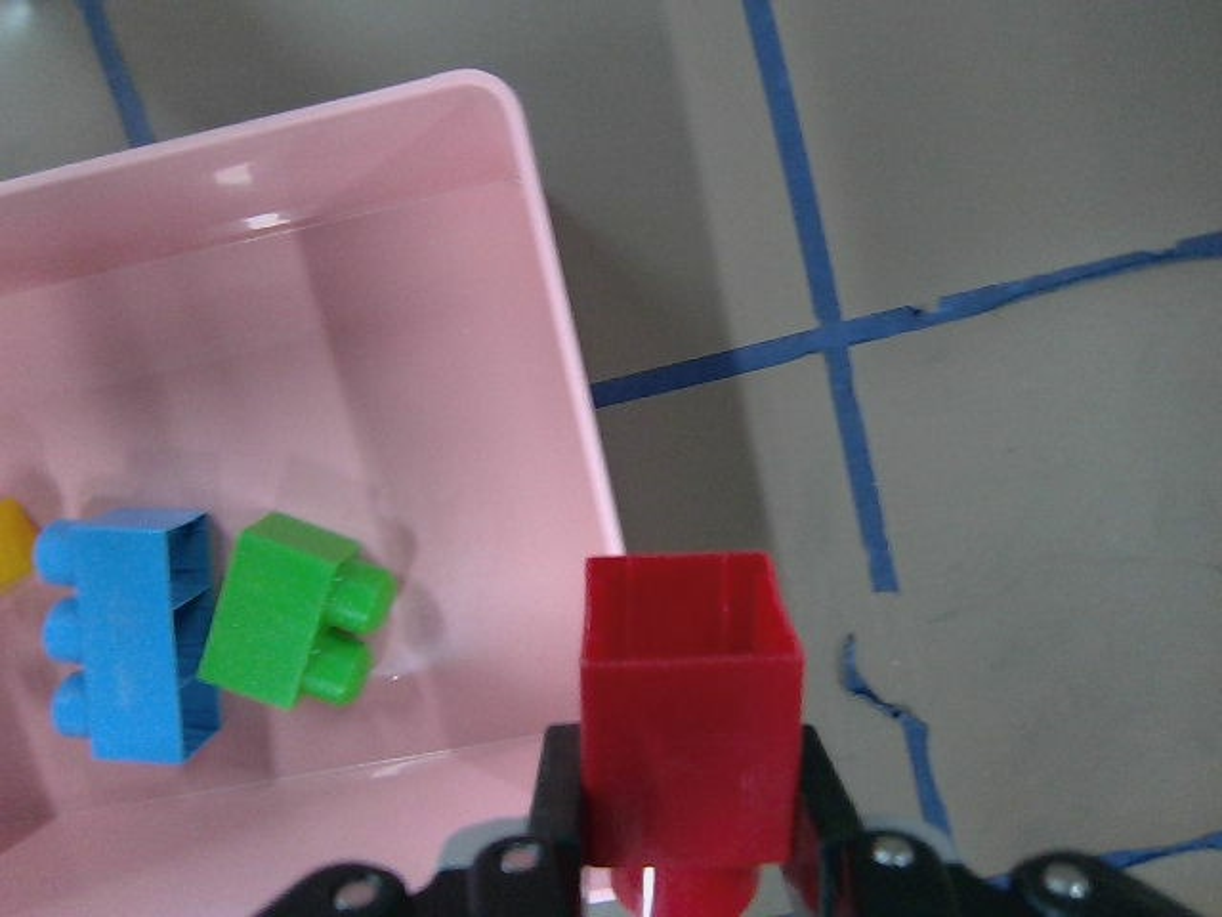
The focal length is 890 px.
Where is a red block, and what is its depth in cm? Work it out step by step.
Pixel: (688, 696)
Endpoints: (581, 734), (802, 734)
Apparent span = 802 - 581 = 221 px
True span ~ 3.2 cm
Depth = focal length * true span / apparent span = 890 * 3.2 / 221 = 12.9 cm
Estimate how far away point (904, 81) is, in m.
0.32
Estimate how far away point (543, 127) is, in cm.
33.1
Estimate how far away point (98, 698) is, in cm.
33.8
